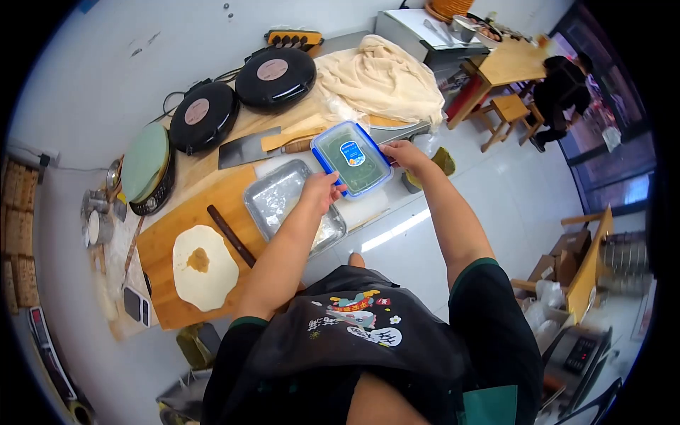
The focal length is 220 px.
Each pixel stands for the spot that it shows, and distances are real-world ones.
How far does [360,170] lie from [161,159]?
0.647m

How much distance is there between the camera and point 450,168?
3.807 ft

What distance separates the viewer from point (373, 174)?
581mm

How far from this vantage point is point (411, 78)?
0.652 metres

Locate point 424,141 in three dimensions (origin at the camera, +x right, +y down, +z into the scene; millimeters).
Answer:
(411, -358, 844)

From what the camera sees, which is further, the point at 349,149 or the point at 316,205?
the point at 349,149

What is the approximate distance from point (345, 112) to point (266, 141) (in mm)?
269

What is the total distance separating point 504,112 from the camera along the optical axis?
0.992 m

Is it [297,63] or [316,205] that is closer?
[316,205]

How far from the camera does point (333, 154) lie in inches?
23.02

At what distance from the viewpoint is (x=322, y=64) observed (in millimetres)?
692

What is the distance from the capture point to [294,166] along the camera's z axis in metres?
0.601

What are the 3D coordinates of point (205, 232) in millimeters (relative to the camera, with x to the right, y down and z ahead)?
(-376, 28, 575)

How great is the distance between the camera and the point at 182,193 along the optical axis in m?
0.608

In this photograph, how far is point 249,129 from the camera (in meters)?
0.628

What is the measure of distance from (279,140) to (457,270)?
22.64 inches

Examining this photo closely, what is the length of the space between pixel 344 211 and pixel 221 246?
365 millimetres

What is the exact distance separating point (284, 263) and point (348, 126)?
415 mm

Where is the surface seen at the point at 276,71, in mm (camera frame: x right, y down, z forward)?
(-171, -480, 552)

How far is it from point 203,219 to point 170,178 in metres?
0.209

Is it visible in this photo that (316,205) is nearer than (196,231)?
Yes
